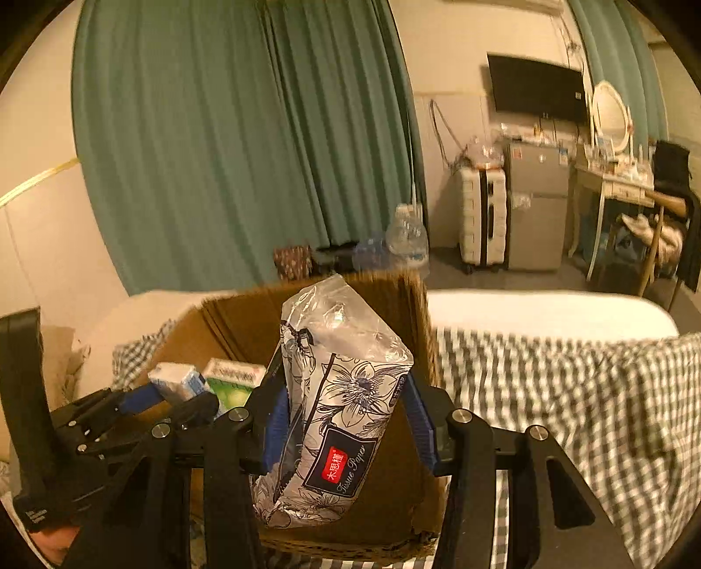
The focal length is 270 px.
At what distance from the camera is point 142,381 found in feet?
0.668

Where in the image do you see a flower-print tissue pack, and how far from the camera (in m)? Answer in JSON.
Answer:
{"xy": [337, 394], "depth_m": 0.099}

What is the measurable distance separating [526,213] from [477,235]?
339mm

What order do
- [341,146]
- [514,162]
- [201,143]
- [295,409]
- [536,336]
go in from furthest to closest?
[341,146] → [514,162] → [201,143] → [536,336] → [295,409]

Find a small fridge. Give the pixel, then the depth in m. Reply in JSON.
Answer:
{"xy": [536, 205], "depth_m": 1.212}

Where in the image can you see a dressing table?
(621, 184)

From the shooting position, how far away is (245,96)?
1.246 meters

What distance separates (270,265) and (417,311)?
149.7 cm

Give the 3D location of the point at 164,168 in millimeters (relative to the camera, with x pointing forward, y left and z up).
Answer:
(860, 788, 533)

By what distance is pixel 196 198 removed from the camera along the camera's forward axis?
1055 mm

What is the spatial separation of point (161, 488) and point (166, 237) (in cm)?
117.8

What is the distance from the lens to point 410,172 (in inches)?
69.95

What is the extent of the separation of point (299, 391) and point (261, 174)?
173.6cm

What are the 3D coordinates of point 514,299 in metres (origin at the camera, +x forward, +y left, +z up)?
(0.392, -0.274, -0.009)

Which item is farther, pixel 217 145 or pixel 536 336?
pixel 217 145

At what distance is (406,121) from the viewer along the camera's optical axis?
156.6 centimetres

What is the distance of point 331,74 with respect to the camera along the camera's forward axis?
1.493m

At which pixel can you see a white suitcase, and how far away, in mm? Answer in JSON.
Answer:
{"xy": [482, 215], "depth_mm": 1362}

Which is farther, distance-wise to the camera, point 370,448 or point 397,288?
point 397,288

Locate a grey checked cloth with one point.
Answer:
(569,415)

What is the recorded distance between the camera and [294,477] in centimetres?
9.0

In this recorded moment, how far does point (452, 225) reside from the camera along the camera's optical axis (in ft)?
6.019
